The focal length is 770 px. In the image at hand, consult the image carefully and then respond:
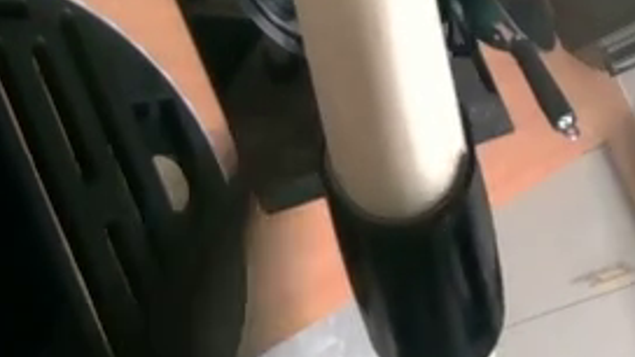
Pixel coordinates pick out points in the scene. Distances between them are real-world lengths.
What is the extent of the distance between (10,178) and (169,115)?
6.6 cm

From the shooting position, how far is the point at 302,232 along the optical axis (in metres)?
0.62

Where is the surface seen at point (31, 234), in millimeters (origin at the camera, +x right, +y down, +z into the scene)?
(-70, 14, 196)

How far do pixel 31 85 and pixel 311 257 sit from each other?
0.43m

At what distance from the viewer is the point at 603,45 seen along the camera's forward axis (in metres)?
1.67

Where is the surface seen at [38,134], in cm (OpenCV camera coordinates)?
(-7.2, -1.2, 20.5)

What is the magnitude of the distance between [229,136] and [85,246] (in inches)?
14.73

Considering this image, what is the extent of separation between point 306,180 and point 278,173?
2.8 centimetres

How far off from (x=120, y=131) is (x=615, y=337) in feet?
5.95

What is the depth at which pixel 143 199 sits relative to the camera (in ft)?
0.76

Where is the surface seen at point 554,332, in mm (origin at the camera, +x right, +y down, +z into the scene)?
(606, 393, 1898)

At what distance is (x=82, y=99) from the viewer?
22.3 centimetres

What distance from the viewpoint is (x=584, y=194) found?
1.78 meters

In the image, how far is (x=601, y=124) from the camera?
5.565 ft

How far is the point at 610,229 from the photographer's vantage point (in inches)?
69.76

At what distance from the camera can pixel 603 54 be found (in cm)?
173.2

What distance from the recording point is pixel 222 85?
598 millimetres
